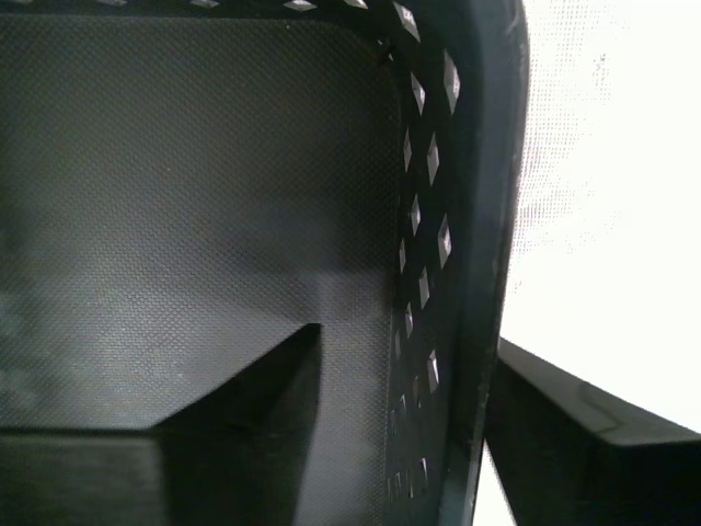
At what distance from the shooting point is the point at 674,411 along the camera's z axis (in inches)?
5.30

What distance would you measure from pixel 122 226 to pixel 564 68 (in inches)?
4.60

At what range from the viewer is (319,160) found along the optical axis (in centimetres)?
10.5

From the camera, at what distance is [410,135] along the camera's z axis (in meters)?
0.091

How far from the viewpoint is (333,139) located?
10.4 centimetres

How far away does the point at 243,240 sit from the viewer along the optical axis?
0.365 ft

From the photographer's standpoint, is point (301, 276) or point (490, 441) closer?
point (490, 441)

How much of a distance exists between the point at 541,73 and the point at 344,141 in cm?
5.0

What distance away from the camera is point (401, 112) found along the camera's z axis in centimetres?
10.0

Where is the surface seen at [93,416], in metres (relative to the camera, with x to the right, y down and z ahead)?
(-0.080, 0.046, 0.127)

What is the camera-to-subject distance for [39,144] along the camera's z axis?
10.2 cm

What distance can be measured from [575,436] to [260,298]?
0.269 ft

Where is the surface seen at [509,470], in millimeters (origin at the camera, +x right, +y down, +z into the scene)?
(29, 40, 81)

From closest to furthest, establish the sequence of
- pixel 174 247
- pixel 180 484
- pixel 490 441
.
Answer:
1. pixel 180 484
2. pixel 490 441
3. pixel 174 247

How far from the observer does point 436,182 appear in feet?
0.231

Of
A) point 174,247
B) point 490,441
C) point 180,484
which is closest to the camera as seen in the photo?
point 180,484

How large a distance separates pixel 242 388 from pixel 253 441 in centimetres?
1.4

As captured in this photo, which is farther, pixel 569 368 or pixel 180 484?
pixel 569 368

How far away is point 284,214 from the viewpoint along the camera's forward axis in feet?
0.358

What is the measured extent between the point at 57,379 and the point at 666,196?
0.583ft

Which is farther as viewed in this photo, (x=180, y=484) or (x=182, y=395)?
(x=182, y=395)

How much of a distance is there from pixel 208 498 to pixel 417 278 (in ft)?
0.178

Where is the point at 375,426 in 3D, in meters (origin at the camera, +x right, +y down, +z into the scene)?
(0.005, 0.050, 0.130)
